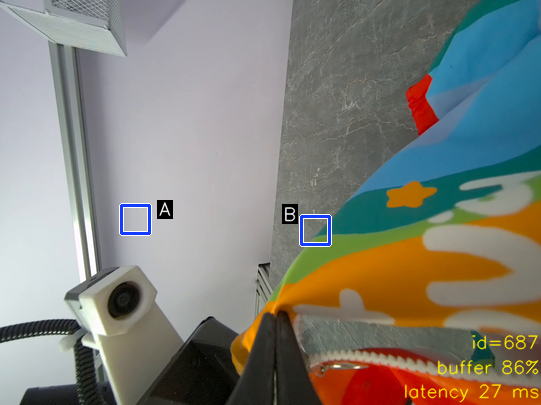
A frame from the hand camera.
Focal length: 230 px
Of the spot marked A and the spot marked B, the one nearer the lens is the spot marked B.
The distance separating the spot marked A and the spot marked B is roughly 15.2 in.
